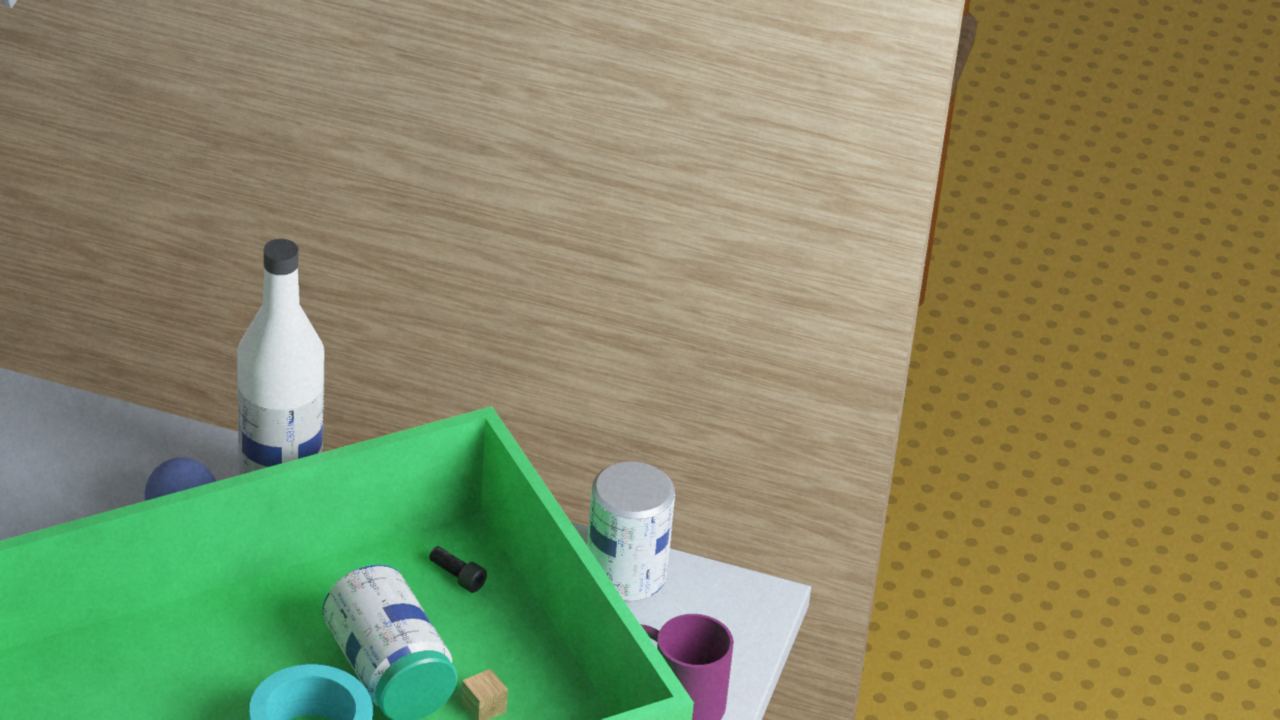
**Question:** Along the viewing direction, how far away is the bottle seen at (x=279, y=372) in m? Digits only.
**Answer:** 3.14

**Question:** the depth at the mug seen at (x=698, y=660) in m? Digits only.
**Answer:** 3.14

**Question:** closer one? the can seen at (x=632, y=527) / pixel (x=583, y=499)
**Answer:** can seen at (x=632, y=527)

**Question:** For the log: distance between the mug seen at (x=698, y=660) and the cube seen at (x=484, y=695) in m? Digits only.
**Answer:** 0.20

